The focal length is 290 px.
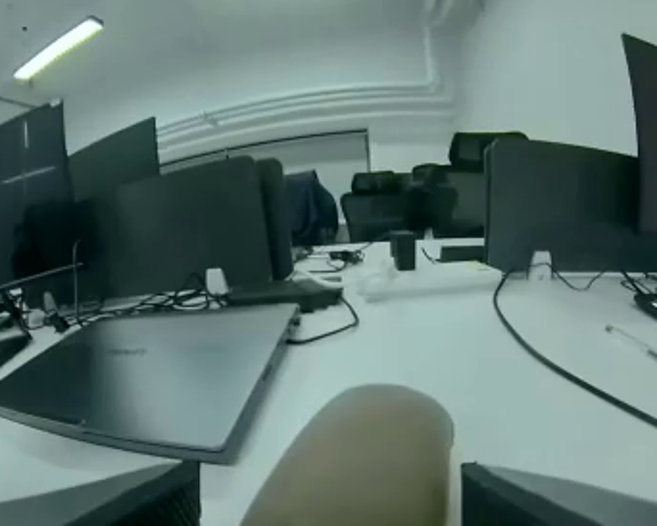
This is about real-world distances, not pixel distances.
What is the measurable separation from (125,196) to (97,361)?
402 mm

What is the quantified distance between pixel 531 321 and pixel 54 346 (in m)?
0.679

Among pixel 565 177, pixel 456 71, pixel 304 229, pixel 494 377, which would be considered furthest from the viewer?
pixel 456 71

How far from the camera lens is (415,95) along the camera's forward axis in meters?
2.925

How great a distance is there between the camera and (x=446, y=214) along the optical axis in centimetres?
128.2

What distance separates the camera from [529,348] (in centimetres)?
25.6

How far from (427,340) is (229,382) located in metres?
0.215

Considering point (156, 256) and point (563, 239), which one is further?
point (156, 256)

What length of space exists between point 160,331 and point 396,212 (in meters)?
2.280

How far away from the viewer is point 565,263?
0.481 m

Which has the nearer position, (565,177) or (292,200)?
(565,177)

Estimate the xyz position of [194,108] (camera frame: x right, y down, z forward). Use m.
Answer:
(-1.633, -2.002, 3.358)

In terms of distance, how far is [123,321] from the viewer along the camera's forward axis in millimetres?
384

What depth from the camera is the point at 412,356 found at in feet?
0.910

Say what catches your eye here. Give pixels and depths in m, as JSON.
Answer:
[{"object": "white table", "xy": [571, 409], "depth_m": 0.168}]

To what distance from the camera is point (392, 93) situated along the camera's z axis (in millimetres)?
2872

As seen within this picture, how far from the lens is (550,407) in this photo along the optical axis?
17.6cm

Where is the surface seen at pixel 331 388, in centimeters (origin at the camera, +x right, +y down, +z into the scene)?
(0.3, 11.0, 23.7)
